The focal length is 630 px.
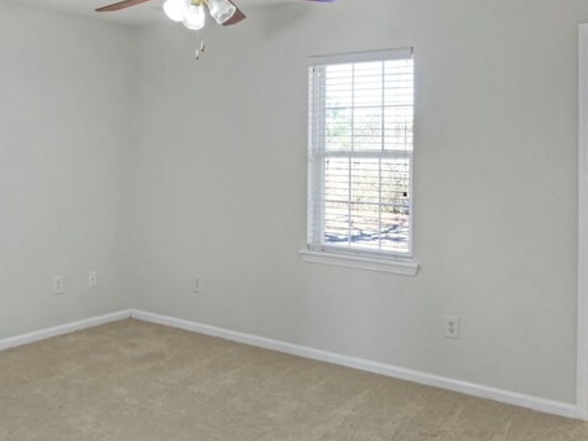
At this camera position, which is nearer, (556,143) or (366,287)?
(556,143)

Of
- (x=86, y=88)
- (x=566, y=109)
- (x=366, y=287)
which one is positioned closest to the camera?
(x=566, y=109)

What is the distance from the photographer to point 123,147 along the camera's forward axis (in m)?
5.05

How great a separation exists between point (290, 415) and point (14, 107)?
2.79 m

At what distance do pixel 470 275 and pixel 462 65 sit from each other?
46.7 inches

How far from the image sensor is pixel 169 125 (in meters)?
4.84

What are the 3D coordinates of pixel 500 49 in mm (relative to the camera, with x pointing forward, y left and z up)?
(3420, -1120, 928)

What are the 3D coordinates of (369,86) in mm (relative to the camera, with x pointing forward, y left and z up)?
(3885, -466, 833)

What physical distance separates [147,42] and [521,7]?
2.88 m

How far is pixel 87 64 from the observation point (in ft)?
15.4

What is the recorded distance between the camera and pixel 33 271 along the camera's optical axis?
4465 mm

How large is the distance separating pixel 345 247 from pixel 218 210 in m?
1.07

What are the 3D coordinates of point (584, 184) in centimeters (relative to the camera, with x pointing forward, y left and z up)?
(323, -147, 18)

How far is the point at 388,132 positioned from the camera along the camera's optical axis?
151 inches

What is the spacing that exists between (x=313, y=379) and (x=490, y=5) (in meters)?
2.35

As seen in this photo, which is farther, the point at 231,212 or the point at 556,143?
the point at 231,212

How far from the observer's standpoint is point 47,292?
4563 mm

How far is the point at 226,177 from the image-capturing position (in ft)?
14.9

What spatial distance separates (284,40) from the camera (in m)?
4.17

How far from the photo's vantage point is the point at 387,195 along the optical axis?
3887mm

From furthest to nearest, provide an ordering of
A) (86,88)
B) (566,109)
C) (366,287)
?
(86,88), (366,287), (566,109)

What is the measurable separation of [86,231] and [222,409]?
2.14m

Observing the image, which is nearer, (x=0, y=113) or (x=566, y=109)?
(x=566, y=109)
